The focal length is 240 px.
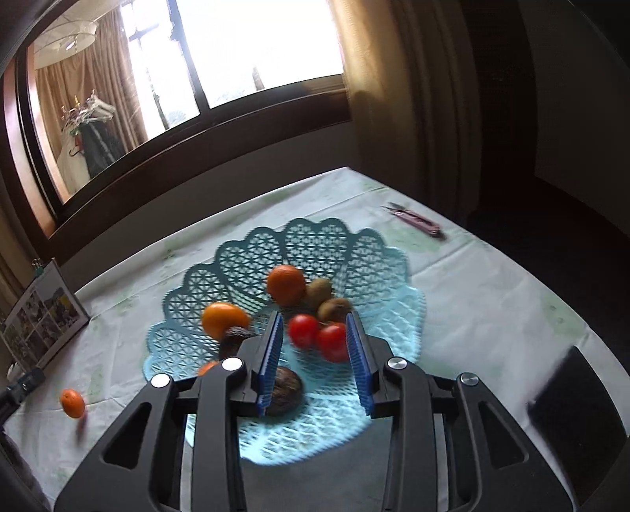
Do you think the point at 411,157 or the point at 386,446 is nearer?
the point at 386,446

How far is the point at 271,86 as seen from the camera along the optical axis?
0.665 metres

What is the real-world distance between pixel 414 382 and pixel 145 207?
78.7cm

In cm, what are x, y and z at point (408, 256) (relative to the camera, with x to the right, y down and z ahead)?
(10.3, -0.3, 24.6)

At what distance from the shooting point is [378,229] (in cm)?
29.8

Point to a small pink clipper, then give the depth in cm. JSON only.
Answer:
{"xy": [417, 221], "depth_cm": 28.4}

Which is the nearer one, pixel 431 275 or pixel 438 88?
pixel 431 275

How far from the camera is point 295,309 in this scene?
0.731 ft

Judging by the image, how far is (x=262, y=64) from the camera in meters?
0.607

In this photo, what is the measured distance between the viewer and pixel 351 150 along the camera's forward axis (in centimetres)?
75.1

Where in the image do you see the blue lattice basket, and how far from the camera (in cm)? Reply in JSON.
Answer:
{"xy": [370, 256], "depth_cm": 19.9}

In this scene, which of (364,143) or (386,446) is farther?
(364,143)

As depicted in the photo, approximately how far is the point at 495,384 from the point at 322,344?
0.450 ft

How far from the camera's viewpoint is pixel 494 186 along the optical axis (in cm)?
114.2

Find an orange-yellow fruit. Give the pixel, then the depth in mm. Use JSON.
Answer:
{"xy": [225, 319], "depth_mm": 191}

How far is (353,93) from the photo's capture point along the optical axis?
62.0cm

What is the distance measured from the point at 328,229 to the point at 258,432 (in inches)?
7.21

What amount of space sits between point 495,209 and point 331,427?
64.16 inches

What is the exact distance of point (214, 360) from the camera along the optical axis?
0.189 meters

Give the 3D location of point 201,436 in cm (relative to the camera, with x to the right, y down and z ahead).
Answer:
(-2.7, 4.4, 4.4)
